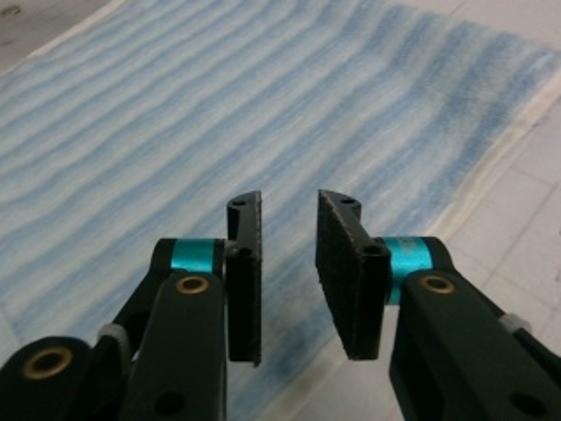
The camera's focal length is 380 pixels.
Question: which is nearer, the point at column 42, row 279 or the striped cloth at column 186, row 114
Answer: the point at column 42, row 279

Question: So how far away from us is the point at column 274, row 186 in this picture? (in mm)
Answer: 163 mm

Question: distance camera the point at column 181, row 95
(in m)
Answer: 0.203 m

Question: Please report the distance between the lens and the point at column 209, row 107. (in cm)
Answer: 19.5 cm

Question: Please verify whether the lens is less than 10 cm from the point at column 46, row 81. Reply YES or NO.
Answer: NO

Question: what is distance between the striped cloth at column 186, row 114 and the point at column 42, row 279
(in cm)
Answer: 10.3 cm

